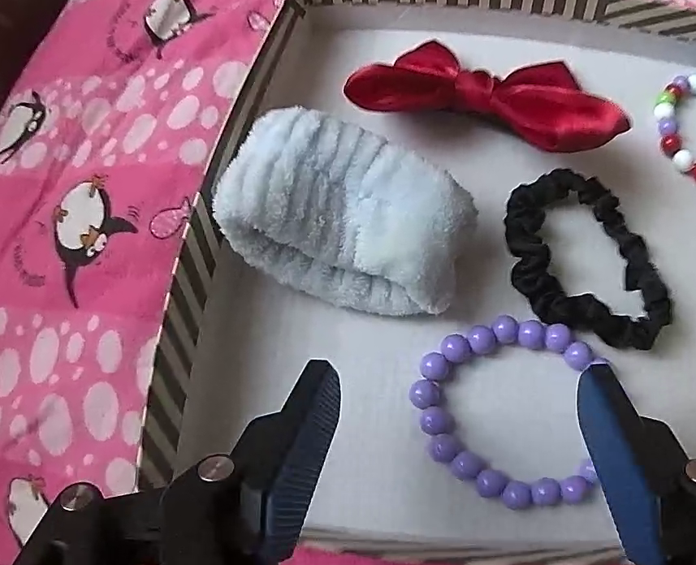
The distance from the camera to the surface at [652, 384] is 14.8 cm.
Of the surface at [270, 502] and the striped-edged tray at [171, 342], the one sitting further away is the striped-edged tray at [171, 342].
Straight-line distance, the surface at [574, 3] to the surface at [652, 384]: 17.3 cm.
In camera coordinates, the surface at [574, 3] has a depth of 18.9 cm.
